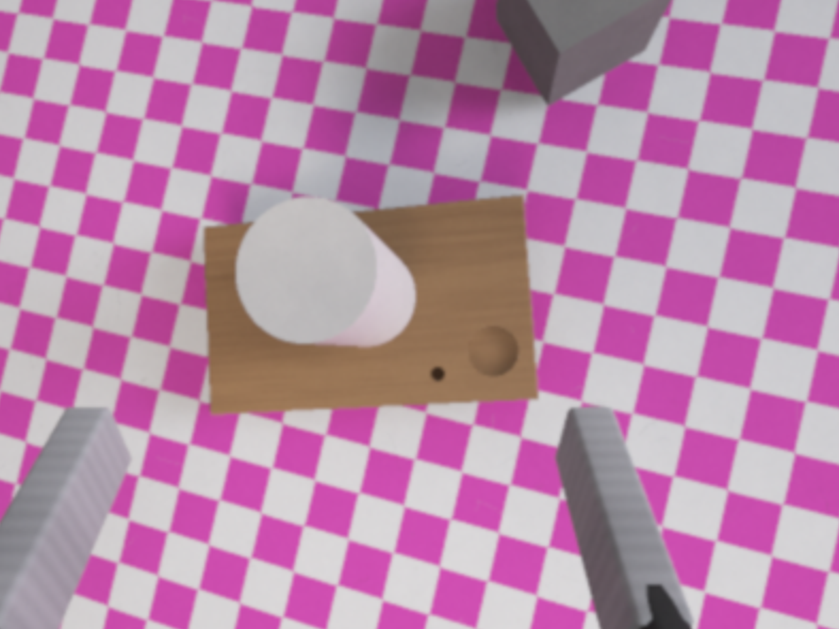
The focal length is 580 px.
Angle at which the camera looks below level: 82 degrees
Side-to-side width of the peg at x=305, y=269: 0.03 m
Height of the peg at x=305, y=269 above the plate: 0.06 m
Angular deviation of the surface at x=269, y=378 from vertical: 90 degrees
